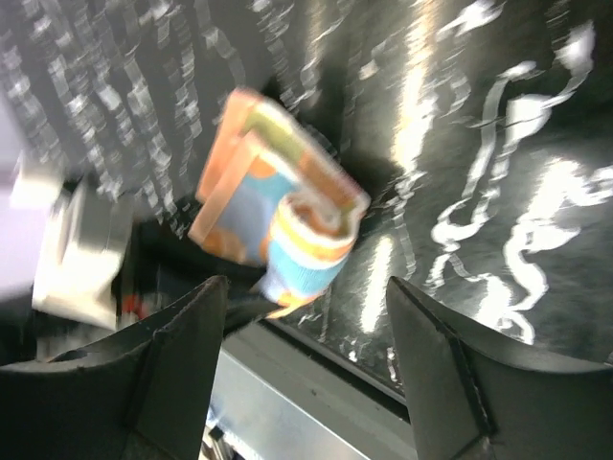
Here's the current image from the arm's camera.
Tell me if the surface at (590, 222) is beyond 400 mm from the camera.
nope
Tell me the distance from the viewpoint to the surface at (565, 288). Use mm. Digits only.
193
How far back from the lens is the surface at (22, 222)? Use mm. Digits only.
700
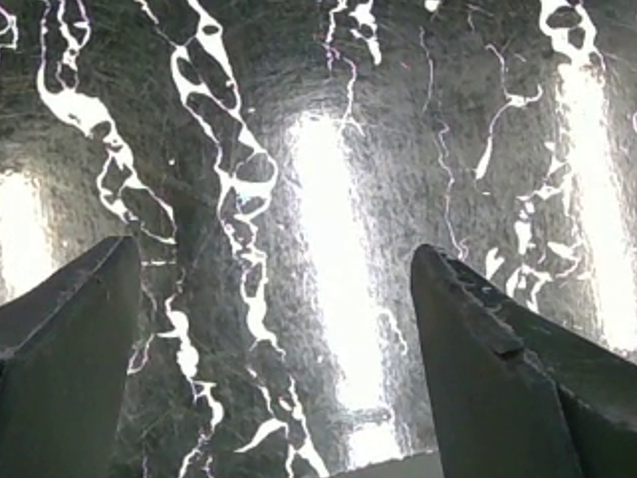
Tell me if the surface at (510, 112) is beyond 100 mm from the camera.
yep
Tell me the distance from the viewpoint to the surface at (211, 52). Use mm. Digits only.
318
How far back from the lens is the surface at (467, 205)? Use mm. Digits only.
346
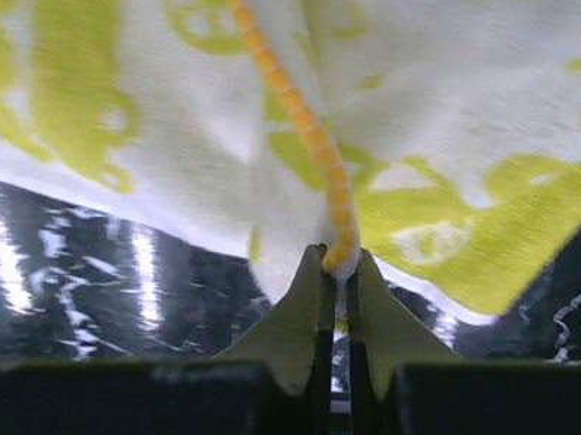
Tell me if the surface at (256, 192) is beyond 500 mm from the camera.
nope
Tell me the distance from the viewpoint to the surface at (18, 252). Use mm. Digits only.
226
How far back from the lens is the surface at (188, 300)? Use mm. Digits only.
242
